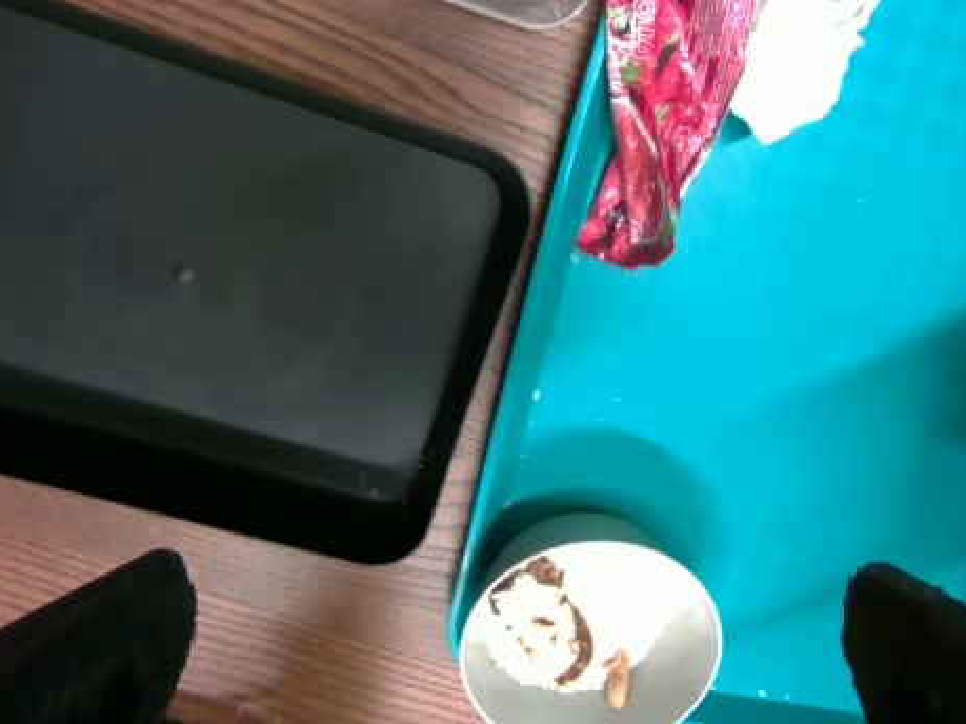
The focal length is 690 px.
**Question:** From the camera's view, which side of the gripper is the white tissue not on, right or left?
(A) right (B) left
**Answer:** B

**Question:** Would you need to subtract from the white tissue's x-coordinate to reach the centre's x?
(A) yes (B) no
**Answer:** A

